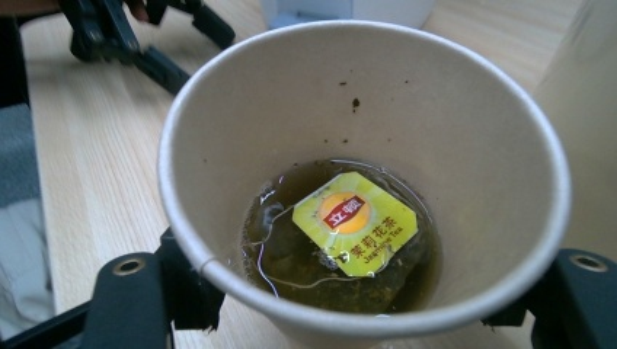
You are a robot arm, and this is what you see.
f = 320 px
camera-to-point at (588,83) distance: 10.0 cm
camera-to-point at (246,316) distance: 13.7 cm
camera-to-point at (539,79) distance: 25.7 cm
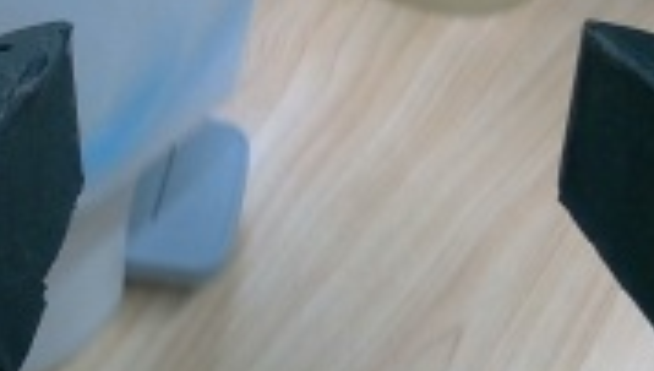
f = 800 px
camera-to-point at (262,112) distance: 35.8 cm
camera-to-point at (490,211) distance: 34.6 cm
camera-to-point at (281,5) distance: 40.6 cm
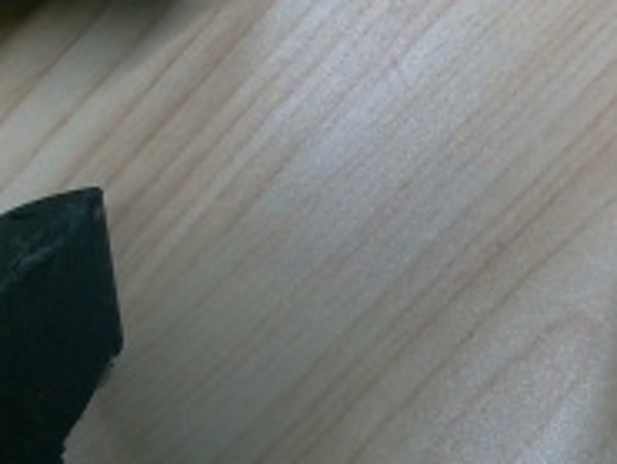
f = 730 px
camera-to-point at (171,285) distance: 10.7 cm
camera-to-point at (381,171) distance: 11.3 cm
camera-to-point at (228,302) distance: 10.5 cm
